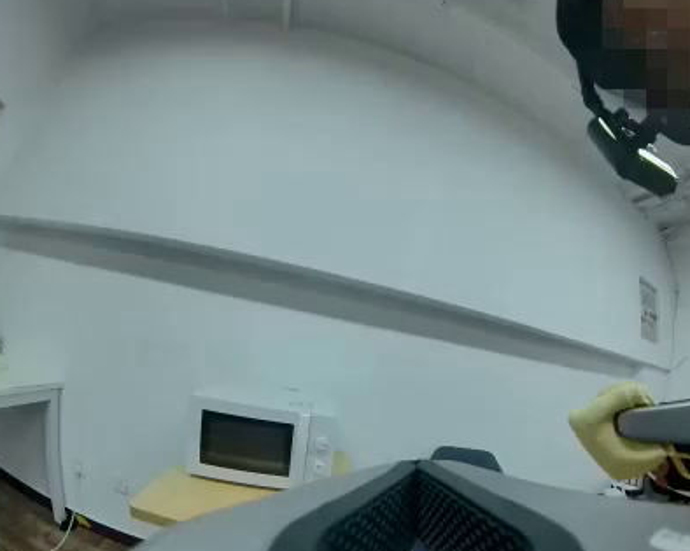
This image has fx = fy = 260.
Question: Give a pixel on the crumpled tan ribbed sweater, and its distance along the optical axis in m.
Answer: This image doesn't seem to have a crumpled tan ribbed sweater in it.

Question: How far is the spot at (396, 170) from where the picture was taken?
Answer: It's 1.339 meters away.

Question: Give the pixel coordinates of the white wall.
Answer: (366, 188)

Question: For my depth test, please say which of the spot at (610, 249) and the spot at (228, 362) is the farther object.
Answer: That's the spot at (610, 249).

Question: Give the pixel coordinates of a microwave.
Answer: (253, 439)

